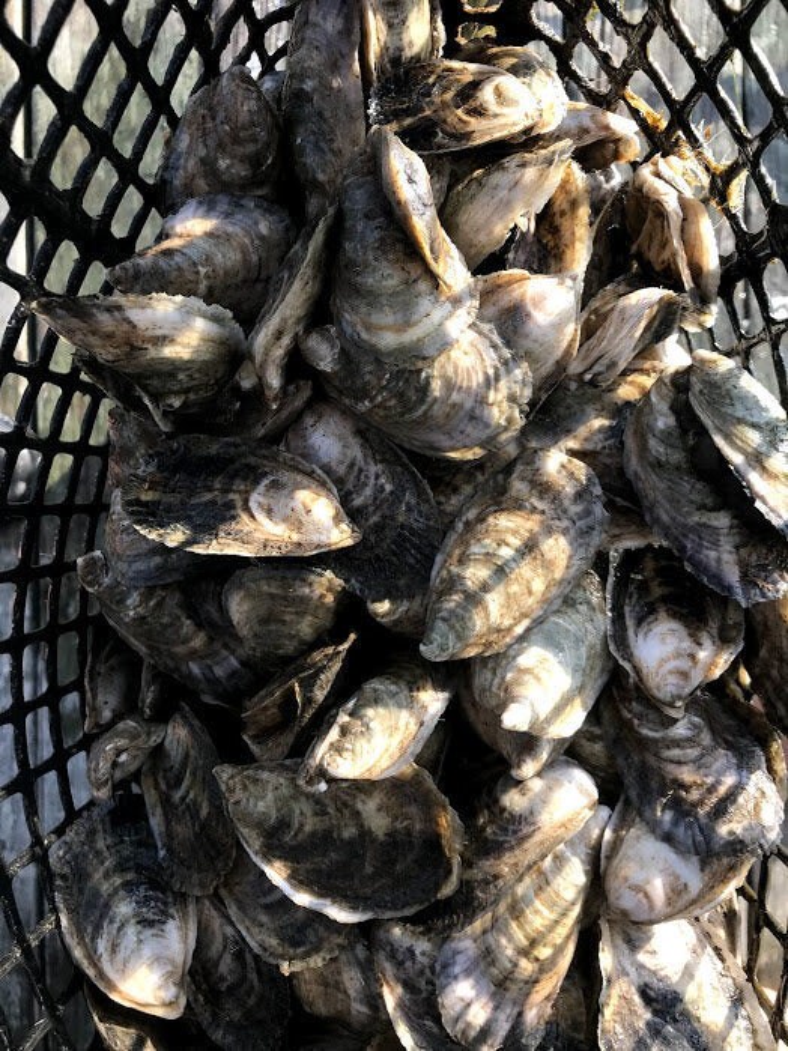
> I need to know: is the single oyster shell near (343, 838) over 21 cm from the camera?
Yes.
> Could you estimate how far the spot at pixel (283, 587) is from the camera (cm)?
40.5 cm.
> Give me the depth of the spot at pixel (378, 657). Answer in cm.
43.0 cm.
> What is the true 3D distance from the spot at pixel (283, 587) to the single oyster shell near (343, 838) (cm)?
8.3 cm.
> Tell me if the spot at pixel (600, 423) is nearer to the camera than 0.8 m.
Yes.
